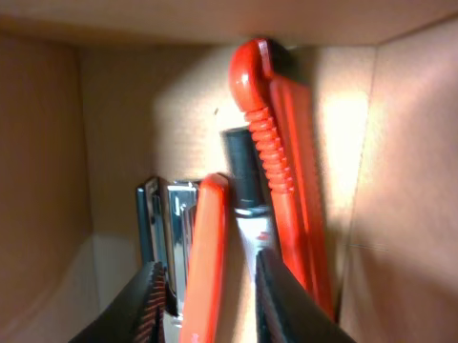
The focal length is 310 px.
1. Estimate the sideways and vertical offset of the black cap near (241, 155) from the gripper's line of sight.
Right by 1.6 cm, up by 2.5 cm
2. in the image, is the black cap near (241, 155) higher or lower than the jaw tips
Higher
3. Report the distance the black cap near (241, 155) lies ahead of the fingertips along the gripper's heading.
4.2 cm
